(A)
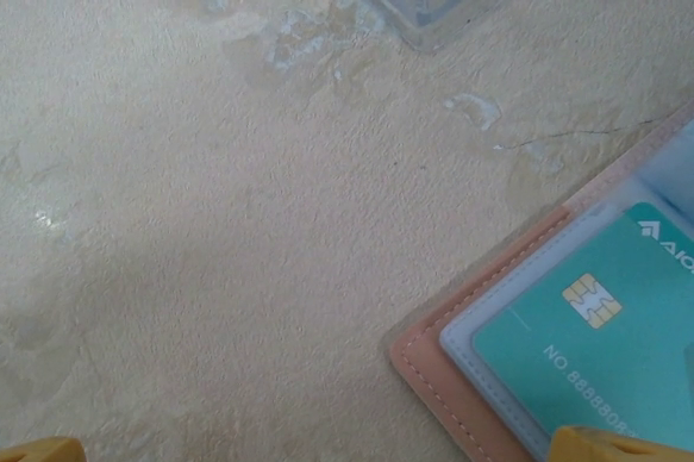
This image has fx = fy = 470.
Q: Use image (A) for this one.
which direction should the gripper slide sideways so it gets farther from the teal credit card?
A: left
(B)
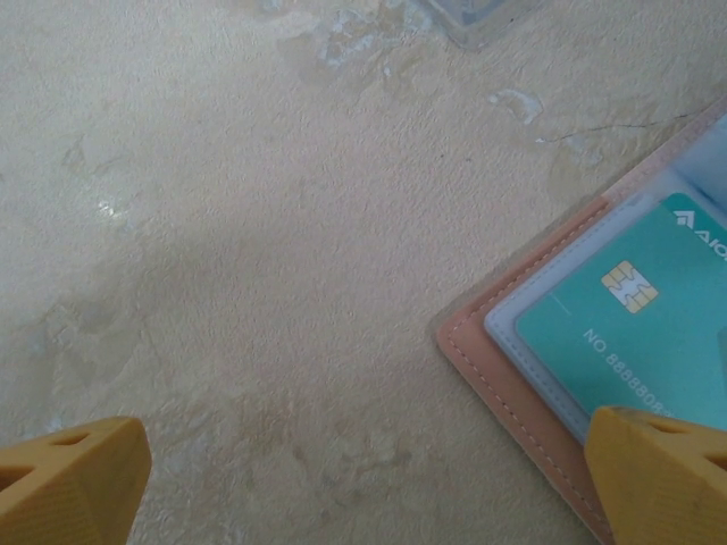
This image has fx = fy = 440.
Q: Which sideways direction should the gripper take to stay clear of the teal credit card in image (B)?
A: left
